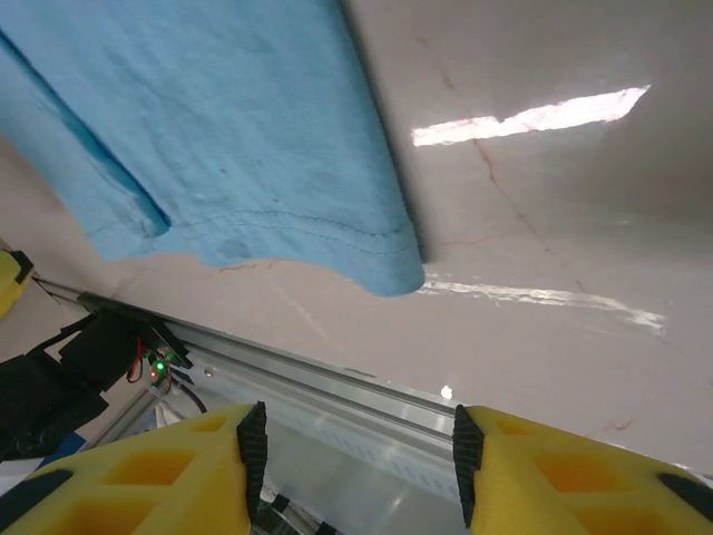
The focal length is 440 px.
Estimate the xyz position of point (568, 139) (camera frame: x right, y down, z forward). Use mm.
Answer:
(44, -26, 89)

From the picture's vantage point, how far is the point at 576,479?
0.07 metres

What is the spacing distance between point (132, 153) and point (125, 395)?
70.4cm

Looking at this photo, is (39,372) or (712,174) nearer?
(712,174)

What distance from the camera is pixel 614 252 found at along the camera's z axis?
0.10m

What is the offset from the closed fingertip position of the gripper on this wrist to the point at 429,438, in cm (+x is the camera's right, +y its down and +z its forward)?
(4.0, 6.0, 14.5)

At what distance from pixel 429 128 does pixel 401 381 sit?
136 millimetres

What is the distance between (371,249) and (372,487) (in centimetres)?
32.8

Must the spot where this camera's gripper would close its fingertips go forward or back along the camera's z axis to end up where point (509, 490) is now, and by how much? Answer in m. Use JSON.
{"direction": "back", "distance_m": 0.031}

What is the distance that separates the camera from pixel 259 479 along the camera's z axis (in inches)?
3.51

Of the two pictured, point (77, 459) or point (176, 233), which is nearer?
point (77, 459)

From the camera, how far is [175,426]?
0.08 metres

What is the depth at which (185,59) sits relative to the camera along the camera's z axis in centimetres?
13.5

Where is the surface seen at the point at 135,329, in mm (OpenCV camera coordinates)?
(-220, 62, 437)

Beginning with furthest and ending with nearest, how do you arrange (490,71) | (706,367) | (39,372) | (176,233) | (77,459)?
(39,372) → (176,233) → (706,367) → (490,71) → (77,459)

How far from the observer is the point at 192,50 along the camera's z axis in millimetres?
130

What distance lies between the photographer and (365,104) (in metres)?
0.11

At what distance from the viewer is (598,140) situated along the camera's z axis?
8.6cm

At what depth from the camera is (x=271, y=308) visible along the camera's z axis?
234mm

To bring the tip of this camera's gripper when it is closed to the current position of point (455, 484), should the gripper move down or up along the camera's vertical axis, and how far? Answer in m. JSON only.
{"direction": "down", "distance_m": 0.098}

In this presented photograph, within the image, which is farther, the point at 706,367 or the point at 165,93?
the point at 165,93

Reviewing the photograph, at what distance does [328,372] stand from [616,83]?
21.1 centimetres

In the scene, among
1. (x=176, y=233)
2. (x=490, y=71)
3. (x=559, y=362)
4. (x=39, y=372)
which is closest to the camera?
(x=490, y=71)

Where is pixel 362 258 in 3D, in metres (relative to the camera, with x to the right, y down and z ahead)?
(0.003, -0.003, 0.137)

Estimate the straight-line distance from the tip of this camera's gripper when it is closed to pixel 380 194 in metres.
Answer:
0.06

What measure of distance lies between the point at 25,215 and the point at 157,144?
12.88 inches

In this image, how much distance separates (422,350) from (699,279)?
10.2 centimetres
